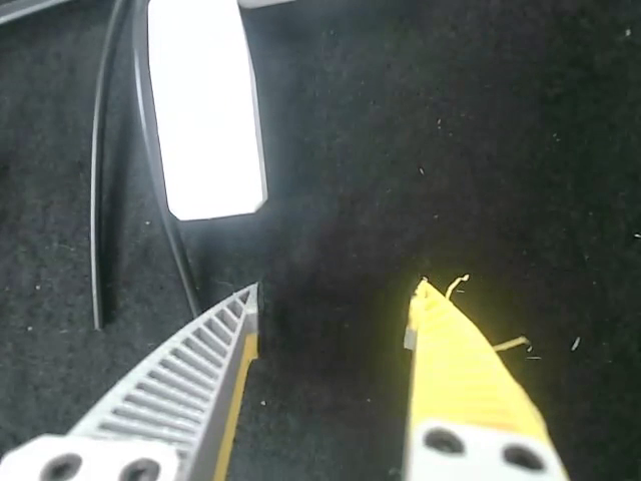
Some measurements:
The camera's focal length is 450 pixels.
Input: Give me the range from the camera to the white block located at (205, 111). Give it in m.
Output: about 0.099 meters
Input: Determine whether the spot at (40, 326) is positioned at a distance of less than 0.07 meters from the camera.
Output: nope
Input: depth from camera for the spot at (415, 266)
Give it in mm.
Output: about 132 millimeters
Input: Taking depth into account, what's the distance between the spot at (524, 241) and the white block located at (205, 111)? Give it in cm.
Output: about 9.5 centimeters
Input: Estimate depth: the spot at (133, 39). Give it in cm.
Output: about 9.9 centimeters
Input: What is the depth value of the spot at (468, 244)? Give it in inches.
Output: about 5.2 inches
